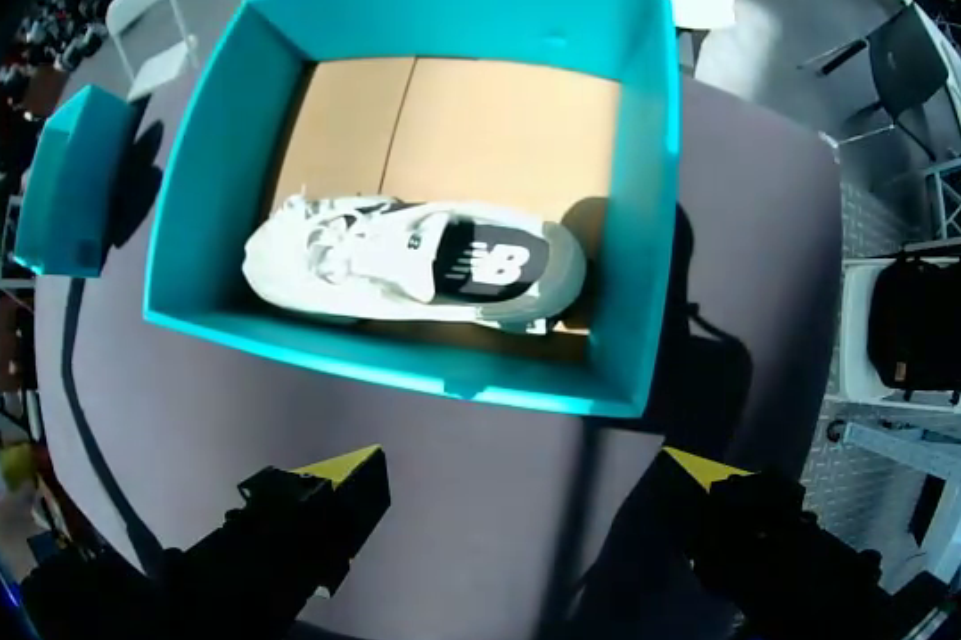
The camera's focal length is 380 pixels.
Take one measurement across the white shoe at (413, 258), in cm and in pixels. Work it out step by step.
Actual span: about 7.5 cm
Edges: (410, 322), (417, 204)
Span in the image = sqrt((417 - 410)^2 + (322 - 204)^2) = 118 px
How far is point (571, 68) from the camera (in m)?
0.312
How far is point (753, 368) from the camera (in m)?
0.338
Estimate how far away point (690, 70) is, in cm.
109.5
